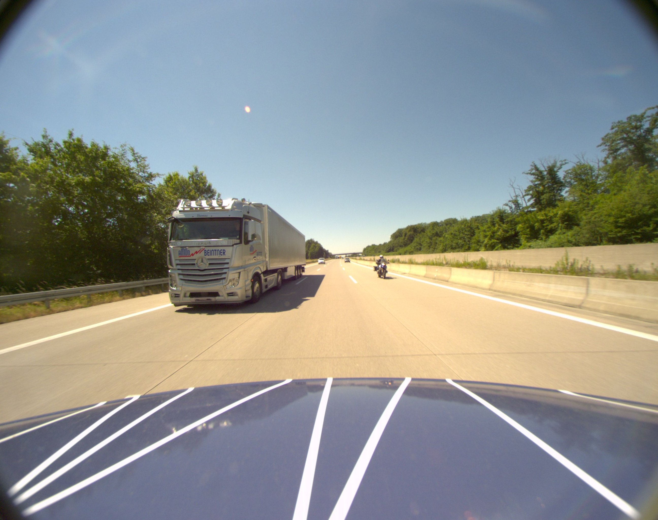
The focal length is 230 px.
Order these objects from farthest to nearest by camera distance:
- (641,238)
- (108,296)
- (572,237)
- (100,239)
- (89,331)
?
(572,237), (641,238), (100,239), (108,296), (89,331)

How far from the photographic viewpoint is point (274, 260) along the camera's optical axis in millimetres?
10917

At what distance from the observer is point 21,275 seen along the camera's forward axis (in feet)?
33.7

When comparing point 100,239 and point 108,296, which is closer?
point 108,296

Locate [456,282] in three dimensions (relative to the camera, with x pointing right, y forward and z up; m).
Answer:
(6.71, 12.25, -1.08)

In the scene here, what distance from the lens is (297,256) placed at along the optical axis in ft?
58.1

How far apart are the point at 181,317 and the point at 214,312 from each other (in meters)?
0.92

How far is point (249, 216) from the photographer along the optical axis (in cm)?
820

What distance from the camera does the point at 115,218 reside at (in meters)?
14.9

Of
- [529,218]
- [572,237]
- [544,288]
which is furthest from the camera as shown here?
[529,218]

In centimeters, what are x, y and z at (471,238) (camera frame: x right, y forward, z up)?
(3253, 5311, 551)

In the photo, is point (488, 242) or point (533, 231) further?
point (488, 242)

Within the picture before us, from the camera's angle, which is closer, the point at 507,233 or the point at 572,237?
the point at 572,237

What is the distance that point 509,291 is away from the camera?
8667 mm

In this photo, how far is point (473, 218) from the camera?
58.3 m

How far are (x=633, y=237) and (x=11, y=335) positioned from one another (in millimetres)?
42749

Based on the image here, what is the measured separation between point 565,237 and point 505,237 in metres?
9.31

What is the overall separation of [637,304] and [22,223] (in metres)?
21.2

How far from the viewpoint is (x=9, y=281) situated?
32.6ft

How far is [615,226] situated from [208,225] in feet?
126

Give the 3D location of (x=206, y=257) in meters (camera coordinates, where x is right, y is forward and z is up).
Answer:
(-3.86, 7.23, 0.17)

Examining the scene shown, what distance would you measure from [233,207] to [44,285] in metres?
11.5

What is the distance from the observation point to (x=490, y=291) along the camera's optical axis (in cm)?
957
